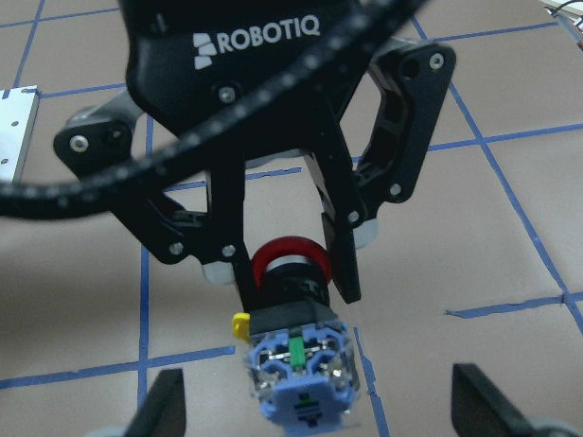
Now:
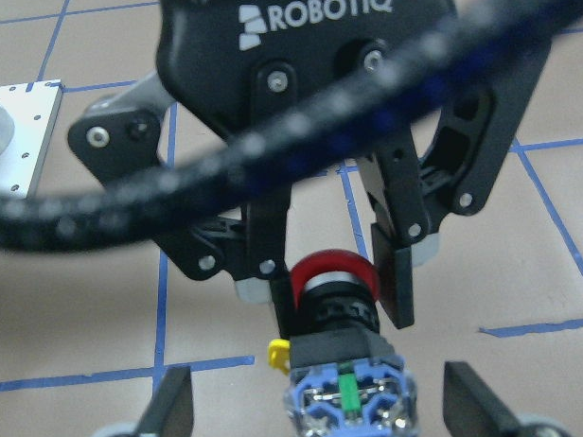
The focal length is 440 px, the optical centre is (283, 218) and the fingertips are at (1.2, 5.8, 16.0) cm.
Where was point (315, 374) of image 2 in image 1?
[270, 338]
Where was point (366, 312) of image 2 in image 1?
[316, 288]
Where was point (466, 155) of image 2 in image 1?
[394, 151]
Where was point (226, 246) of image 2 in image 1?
[193, 234]
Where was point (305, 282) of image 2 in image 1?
[266, 265]
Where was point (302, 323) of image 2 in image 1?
[263, 300]
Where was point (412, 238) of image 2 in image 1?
[351, 223]
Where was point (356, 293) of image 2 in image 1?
[308, 272]
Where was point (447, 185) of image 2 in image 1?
[380, 177]
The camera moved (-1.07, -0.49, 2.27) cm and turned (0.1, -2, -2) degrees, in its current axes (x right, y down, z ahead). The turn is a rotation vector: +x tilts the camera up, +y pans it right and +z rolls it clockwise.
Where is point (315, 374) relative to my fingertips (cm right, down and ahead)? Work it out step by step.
In image 1: (270, 338)
Lens distortion: small
Corrected for the turn = (270, 338) rotated by (-0.1, 2, 2) degrees = (281, 338)
Parallax in y = 338 - 374 = -36 px
Pixels from centre = 338 - 218 = 120 px
Depth = (focal length · move down - pixels from centre · move ahead) / parallax = (440 · (-0.49) - 120 · 2.27) / (-36) = (-215.6 - 272.4) / (-36) = -488 / (-36) = 13.6 cm
Right of the camera = (x - centre x) · depth / focal length = (315 - 283) · 13.6 / 440 = 1.0 cm
Down from the camera = (y - centre y) · depth / focal length = (374 - 218) · 13.6 / 440 = 4.8 cm
From the fingertips = (right, down, depth) - fingertips = (1.0, 4.8, 13.6) - (1.2, 5.8, 16.0) = (-0.2, -1.0, -2.4) cm
Would closing now pinch that exact spot? maybe
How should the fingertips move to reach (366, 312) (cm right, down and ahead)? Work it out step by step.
In image 1: (316, 288)
Lens distortion: small
Corrected for the turn = (316, 288) rotated by (-0.1, 2, 2) degrees = (329, 290)
Parallax in x = 329 - 366 = -37 px
Pixels from centre = 329 - 283 = 46 px
Depth = (focal length · move right - pixels from centre · move ahead) / parallax = (440 · (-1.07) - 46 · 2.27) / (-37) = (-470.8 - 104.42) / (-37) = -575.22 / (-37) = 15.5 cm
Right of the camera = (x - centre x) · depth / focal length = (366 - 283) · 15.5 / 440 = 2.9 cm
Down from the camera = (y - centre y) · depth / focal length = (312 - 218) · 15.5 / 440 = 3.3 cm
From the fingertips = (right, down, depth) - fingertips = (2.9, 3.3, 15.5) - (1.2, 5.8, 16.0) = (1.7, -2.5, -0.5) cm
Would closing now pinch that exact spot? no
